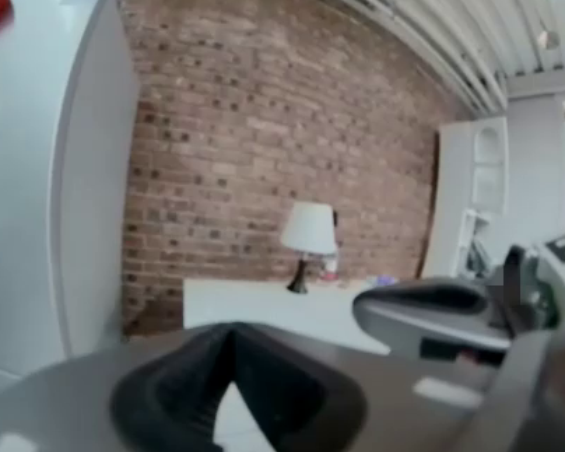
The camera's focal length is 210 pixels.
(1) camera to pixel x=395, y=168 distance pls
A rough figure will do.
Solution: Depth: 1.37 metres.
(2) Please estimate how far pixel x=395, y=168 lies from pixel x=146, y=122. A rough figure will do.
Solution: My estimate is 1.48 metres.
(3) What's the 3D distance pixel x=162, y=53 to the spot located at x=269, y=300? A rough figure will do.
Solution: About 1.11 metres, straight-line.
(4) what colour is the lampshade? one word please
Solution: white
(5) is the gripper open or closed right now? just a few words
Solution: looks slightly open
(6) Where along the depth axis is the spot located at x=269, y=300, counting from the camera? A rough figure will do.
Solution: Its depth is about 0.74 metres.
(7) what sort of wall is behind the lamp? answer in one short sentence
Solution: it's a bare brick wall.
